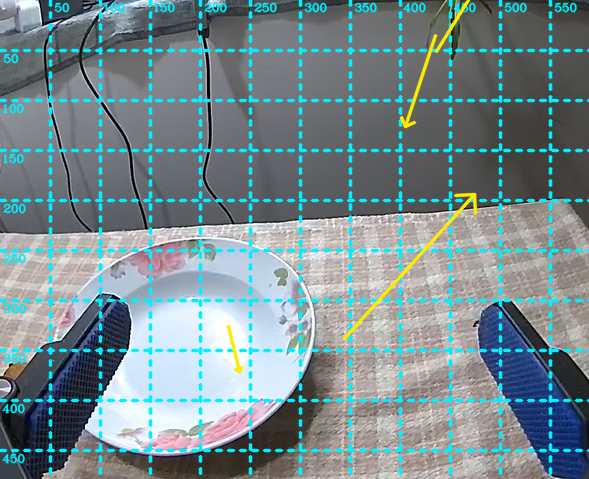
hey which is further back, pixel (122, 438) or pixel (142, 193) Pixel (142, 193).
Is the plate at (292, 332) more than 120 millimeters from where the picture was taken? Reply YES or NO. YES
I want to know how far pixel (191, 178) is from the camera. Depth: 568 millimeters.
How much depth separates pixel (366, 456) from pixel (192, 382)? Depth difference is 45 millimeters.
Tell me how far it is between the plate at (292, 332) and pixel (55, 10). They're about 516 millimeters apart.
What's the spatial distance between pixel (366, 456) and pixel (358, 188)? About 411 millimeters.
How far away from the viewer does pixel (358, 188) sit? 574 millimeters from the camera.
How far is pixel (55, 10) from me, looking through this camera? About 441 millimeters from the camera.
